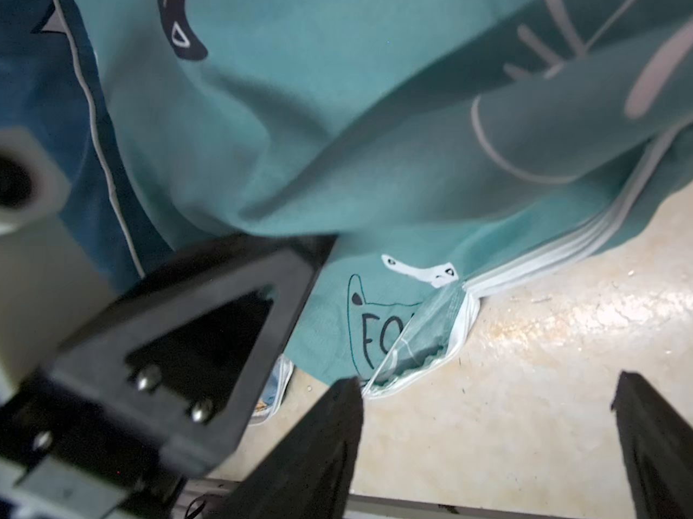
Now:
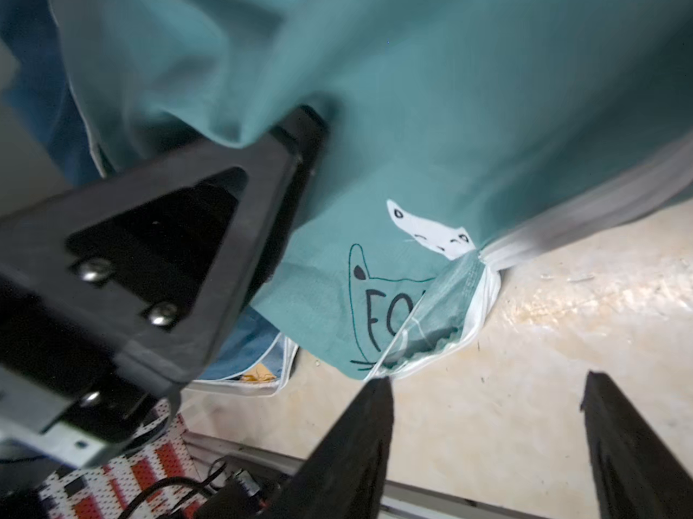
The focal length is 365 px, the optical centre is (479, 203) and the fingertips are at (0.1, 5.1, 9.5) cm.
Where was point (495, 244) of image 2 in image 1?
[476, 278]
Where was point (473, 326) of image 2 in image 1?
[456, 343]
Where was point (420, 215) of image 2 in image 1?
[409, 264]
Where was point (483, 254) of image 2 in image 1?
[467, 285]
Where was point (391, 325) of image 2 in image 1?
[383, 344]
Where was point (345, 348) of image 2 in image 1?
[342, 366]
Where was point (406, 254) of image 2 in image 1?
[399, 282]
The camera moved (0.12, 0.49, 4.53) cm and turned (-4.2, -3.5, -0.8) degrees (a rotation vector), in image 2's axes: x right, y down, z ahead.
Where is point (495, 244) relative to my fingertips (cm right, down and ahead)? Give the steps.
Match in image 1: (476, 278)
Lens distortion: small
Without the rotation = (476, 278) rotated by (4.2, 3.5, 0.8) degrees = (497, 251)
Disparity in y = 251 - 244 = 7 px, too small to triangulate
Depth ≈ 15.9 cm
Right of the camera ≈ 0.7 cm
Down from the camera ≈ 1.6 cm
From the fingertips = (right, down, depth) - fingertips = (0.7, 1.6, 15.9) - (0.1, 5.1, 9.5) = (0.6, -3.5, 6.4) cm
Would the fingertips close on that exact spot? no
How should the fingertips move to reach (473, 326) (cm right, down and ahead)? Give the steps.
Match in image 1: (456, 343)
Lens distortion: small, but non-square pixels can throw off triangulation
Depth ≈ 20.6 cm
Right of the camera ≈ -0.4 cm
Down from the camera ≈ 6.5 cm
From the fingertips = (right, down, depth) - fingertips = (-0.4, 6.5, 20.6) - (0.1, 5.1, 9.5) = (-0.5, 1.4, 11.1) cm
Would the fingertips close on that exact spot? no
